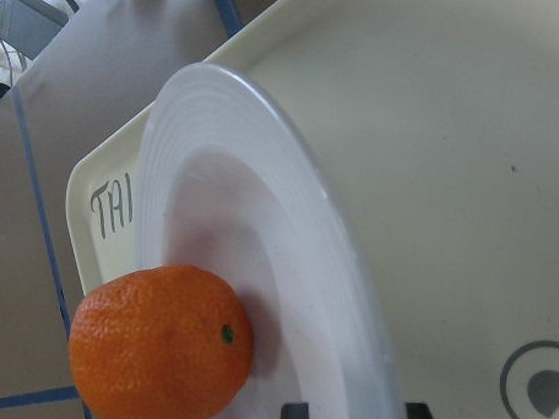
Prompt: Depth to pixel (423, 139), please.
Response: Approx. 20.6 cm

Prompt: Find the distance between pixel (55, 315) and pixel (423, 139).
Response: Approx. 33.9 cm

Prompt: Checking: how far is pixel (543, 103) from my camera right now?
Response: Approx. 17.6 cm

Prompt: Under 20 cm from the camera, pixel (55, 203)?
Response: No

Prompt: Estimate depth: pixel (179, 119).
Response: Approx. 22.7 cm

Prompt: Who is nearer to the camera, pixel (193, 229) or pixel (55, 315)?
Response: Pixel (193, 229)

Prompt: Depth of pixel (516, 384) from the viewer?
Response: Approx. 18.9 cm

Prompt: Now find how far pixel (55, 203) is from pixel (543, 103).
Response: Approx. 34.7 cm

